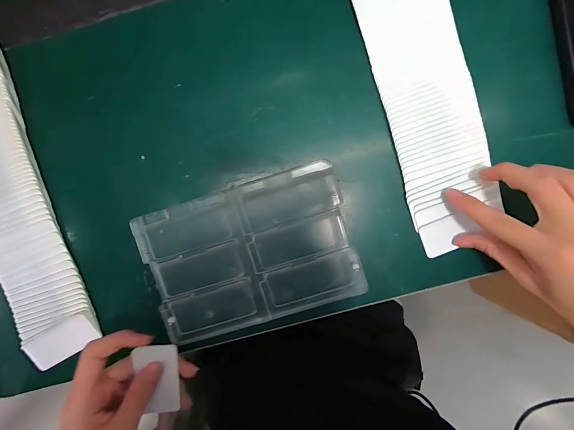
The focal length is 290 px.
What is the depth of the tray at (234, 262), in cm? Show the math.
Endpoints: (142, 261), (343, 200)
Actual size ≈ 20.8 cm
Size in pixels = √((343 − 142)² + (261 − 200)²) = 210 px
Distance = focal length × actual size / size in pixels = 290 × 20.8 / 210 = 28.7 cm
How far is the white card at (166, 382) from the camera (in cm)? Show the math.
Endpoints: (155, 345), (155, 413)
Actual size ≈ 6.2 cm
Size in pixels = 413 − 345 = 68 px
Distance = focal length × actual size / size in pixels = 290 × 6.2 / 68 = 26.4 cm
